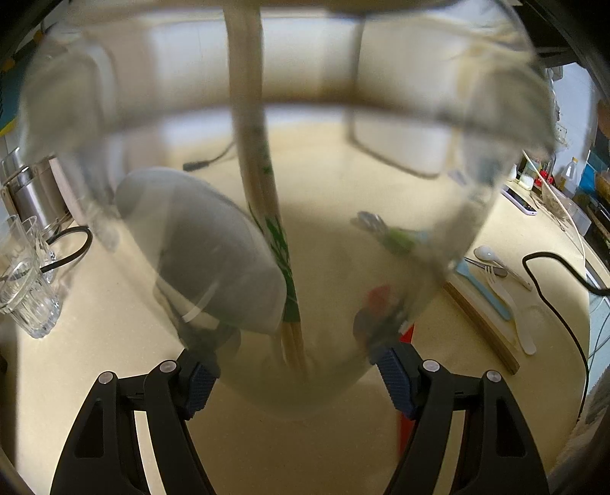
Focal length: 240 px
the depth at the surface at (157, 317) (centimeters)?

15.5 cm

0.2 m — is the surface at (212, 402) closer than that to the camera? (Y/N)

Y

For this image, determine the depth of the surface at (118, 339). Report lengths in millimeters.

135 mm

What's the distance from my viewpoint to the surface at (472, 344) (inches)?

5.5 in

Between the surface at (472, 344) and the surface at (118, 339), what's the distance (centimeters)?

27.9 cm

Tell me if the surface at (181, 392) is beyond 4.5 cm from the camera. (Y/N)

Y

